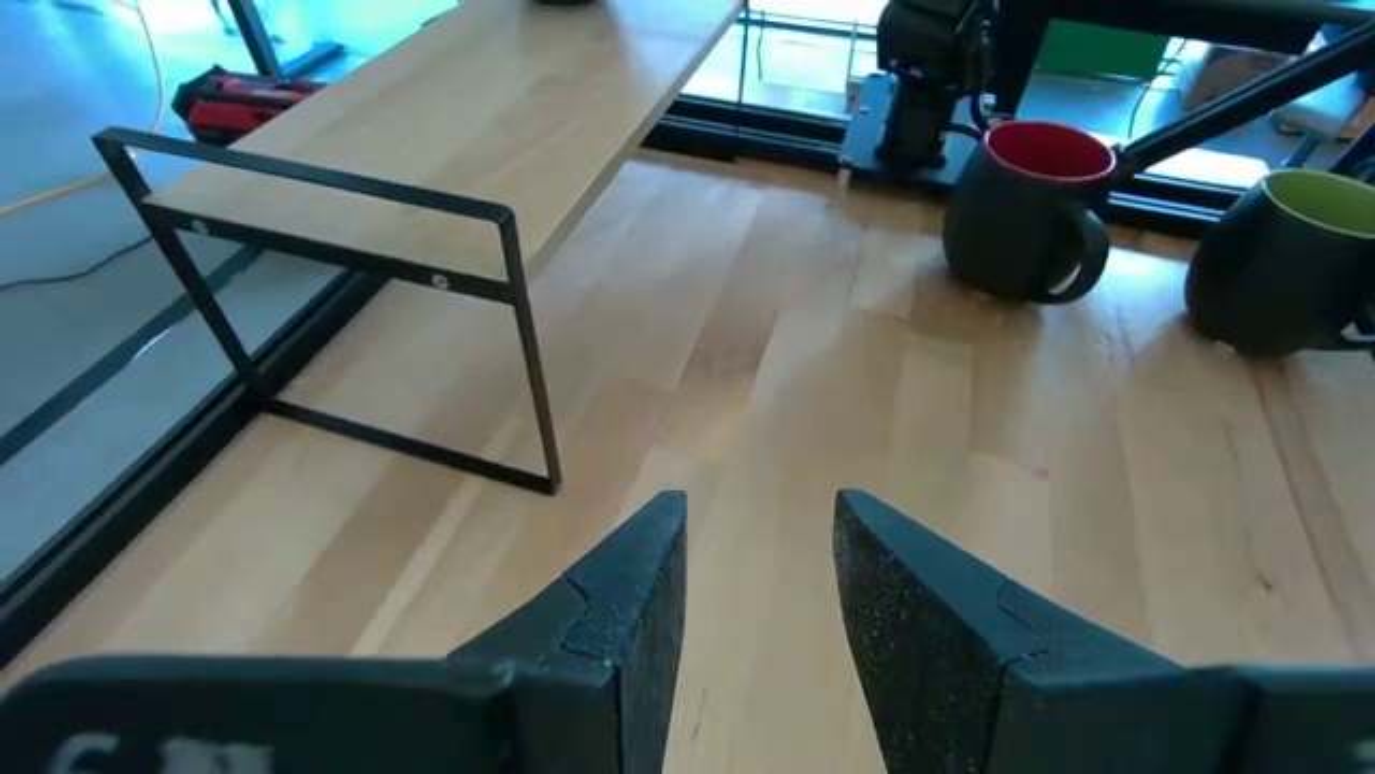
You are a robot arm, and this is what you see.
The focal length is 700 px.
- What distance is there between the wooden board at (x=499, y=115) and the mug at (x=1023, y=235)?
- 35.4 cm
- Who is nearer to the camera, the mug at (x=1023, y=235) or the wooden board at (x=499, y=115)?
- The wooden board
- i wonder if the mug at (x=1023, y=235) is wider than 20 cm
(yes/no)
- No
